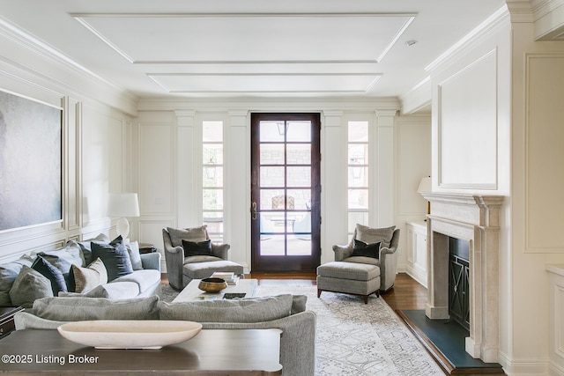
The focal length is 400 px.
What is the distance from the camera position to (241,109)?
6.45 metres

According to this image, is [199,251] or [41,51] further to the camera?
[199,251]

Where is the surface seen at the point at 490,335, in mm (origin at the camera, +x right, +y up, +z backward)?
(1651, -1166, -3205)

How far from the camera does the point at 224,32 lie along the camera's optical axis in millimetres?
3506

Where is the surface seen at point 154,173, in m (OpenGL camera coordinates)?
(-2.05, 0.24, -6.51)

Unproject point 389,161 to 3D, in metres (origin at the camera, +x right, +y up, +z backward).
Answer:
(1.72, 0.42, -6.44)

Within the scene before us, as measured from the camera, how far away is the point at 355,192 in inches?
259

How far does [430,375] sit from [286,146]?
166 inches

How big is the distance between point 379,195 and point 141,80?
153 inches

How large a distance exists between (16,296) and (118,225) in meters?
2.57

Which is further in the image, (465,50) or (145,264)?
(145,264)

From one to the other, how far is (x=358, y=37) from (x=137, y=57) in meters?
2.29

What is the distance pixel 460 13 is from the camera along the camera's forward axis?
10.3 feet

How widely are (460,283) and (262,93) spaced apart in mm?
3757

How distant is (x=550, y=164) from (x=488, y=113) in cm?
62

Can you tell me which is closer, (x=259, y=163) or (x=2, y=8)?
(x=2, y=8)

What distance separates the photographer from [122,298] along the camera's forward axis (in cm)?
352

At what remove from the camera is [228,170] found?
647 cm

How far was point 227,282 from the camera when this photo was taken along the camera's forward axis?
425cm

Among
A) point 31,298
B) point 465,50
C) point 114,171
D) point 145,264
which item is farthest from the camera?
point 114,171

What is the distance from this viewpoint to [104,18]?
3.21 metres

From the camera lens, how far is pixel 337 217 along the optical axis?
21.3 feet

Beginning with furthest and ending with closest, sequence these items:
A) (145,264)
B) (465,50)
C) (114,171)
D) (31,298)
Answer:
(114,171) → (145,264) → (465,50) → (31,298)
